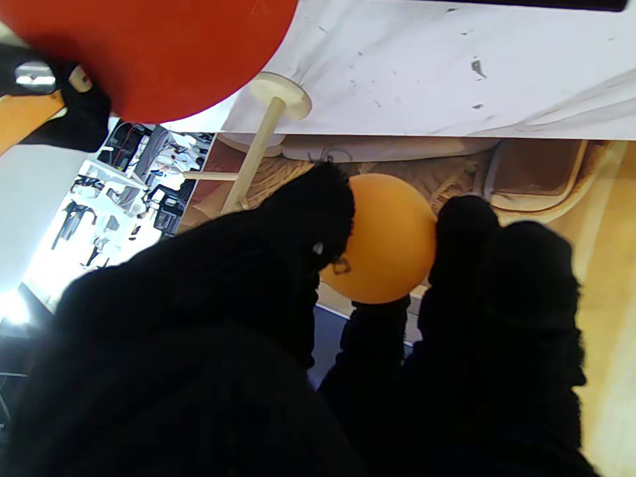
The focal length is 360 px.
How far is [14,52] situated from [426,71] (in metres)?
0.315

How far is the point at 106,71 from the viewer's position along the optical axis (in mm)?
202

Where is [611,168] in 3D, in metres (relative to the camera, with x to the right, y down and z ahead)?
(0.353, -0.084, 0.424)

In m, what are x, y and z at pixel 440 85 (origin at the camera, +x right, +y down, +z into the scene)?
(0.125, -0.155, 0.367)

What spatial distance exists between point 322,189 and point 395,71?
329 millimetres

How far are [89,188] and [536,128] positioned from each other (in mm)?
2995

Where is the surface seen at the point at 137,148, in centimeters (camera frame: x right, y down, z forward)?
(-157.3, -78.2, 318.9)

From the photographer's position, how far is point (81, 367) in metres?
0.054

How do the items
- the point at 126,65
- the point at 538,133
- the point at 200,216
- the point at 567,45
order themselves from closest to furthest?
the point at 126,65 < the point at 567,45 < the point at 538,133 < the point at 200,216

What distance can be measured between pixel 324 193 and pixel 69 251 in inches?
145.96

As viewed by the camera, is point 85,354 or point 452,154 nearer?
point 85,354

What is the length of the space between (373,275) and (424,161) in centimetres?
53.3

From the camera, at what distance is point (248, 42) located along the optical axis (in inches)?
8.99

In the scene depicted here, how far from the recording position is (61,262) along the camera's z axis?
317.7 centimetres

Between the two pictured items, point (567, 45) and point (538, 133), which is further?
point (538, 133)

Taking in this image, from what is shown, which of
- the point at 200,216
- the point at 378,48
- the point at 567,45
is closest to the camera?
the point at 567,45

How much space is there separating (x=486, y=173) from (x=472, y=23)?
0.288 meters

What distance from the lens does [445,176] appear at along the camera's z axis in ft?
1.845

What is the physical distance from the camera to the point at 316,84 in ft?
1.457

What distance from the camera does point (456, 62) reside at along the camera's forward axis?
0.324 metres

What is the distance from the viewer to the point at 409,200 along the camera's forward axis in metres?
0.109

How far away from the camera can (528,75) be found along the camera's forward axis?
1.028 feet

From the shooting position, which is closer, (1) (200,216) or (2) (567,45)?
(2) (567,45)
